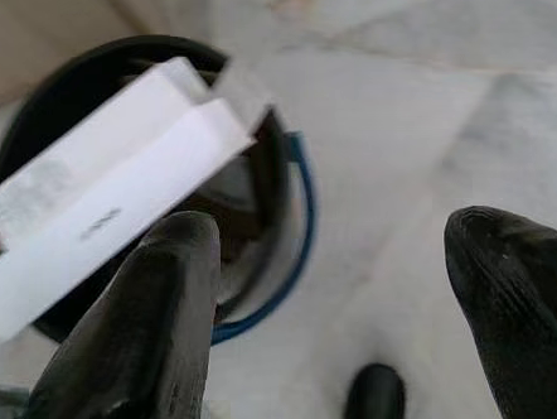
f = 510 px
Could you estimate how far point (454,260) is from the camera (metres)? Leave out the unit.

0.097

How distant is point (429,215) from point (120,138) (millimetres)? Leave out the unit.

405

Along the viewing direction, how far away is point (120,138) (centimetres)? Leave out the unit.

44.1

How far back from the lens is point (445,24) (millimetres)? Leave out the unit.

704

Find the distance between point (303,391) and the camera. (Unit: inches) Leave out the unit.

25.7

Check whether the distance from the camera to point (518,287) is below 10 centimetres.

yes

